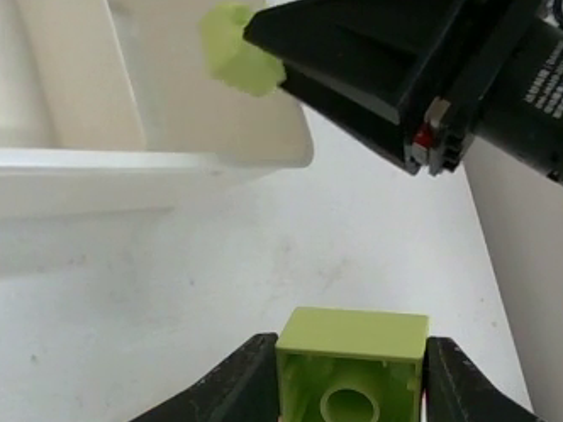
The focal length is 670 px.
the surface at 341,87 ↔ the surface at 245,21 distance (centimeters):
5.4
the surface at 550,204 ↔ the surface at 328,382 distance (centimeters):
65.0
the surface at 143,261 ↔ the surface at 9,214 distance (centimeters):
7.9
